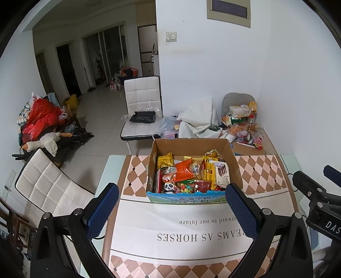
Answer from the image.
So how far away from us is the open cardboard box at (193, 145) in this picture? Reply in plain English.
About 55.4 cm.

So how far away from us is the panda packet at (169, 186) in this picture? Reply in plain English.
About 45.3 cm.

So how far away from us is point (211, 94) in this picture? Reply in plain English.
About 109.0 cm.

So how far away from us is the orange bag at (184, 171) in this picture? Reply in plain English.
About 47.9 cm.

